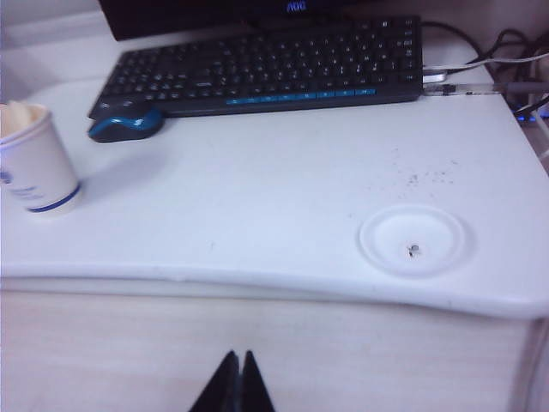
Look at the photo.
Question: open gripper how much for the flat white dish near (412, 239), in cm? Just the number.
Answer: 7.8

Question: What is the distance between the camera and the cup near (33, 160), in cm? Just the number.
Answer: 34.1

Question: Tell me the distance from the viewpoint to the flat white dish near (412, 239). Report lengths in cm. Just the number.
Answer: 27.6

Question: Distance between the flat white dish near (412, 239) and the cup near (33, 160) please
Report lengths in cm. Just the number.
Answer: 32.0

